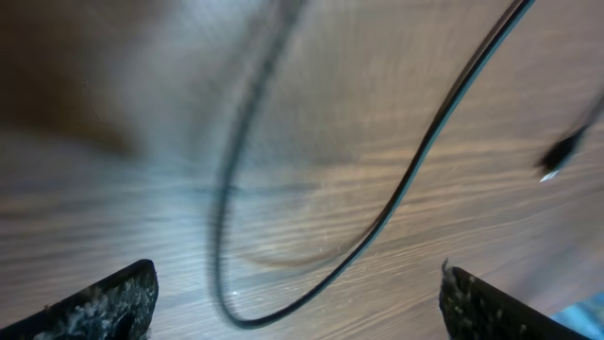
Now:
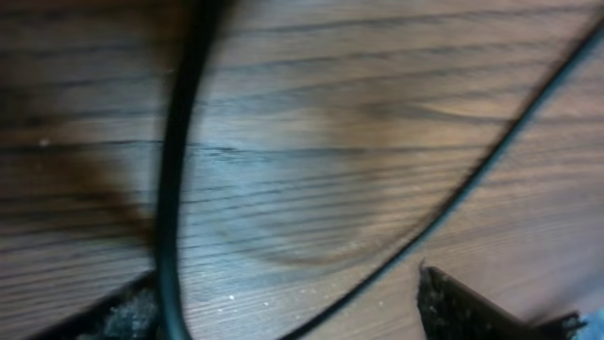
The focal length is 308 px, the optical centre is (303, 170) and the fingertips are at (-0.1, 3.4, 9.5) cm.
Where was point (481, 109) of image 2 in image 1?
[392, 154]
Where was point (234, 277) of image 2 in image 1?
[237, 275]
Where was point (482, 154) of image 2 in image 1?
[399, 181]
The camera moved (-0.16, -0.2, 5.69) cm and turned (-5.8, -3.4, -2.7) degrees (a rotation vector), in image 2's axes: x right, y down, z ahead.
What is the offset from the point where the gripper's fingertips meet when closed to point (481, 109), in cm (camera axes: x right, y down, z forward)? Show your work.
Match in image 1: (392, 154)
Lens distortion: small
With the camera's turn undone = (392, 154) rotated by (5.8, 3.4, 2.7) degrees = (415, 127)
Disparity in x = 415 - 481 = -66 px
Pixels from centre = 415 - 303 = 112 px
Depth = (focal length * move right - pixels from centre * move ahead) / disparity = (308 * (-0.16) - 112 * 5.69) / (-66) = (-49.28 - 637.28) / (-66) = -686.56 / (-66) = 10.4 cm
Right of the camera = (x - centre x) * depth / focal length = (481 - 303) * 10.4 / 308 = 6.0 cm
Down from the camera = (y - centre y) * depth / focal length = (109 - 170) * 10.4 / 308 = -2.1 cm
From the fingertips = (right, down, depth) - fingertips = (6.0, -2.1, 10.4) - (-0.1, 3.4, 9.5) = (6.1, -5.5, 0.9) cm
Between the fingers? no
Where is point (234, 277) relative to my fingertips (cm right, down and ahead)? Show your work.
Match in image 1: (237, 275)
Lens distortion: small
With the camera's turn undone = (237, 275) rotated by (5.8, 3.4, 2.7) degrees = (254, 238)
Disparity in y = 238 - 277 = -39 px
Pixels from centre = 238 - 170 = 68 px
Depth = (focal length * move down - pixels from centre * move ahead) / disparity = (308 * (-0.2) - 68 * 5.69) / (-39) = (-61.6 - 386.92) / (-39) = -448.52 / (-39) = 11.5 cm
Right of the camera = (x - centre x) * depth / focal length = (234 - 303) * 11.5 / 308 = -2.6 cm
Down from the camera = (y - centre y) * depth / focal length = (277 - 170) * 11.5 / 308 = 4.0 cm
From the fingertips = (right, down, depth) - fingertips = (-2.6, 4.0, 11.5) - (-0.1, 3.4, 9.5) = (-2.5, 0.6, 2.0) cm
Between the fingers? maybe
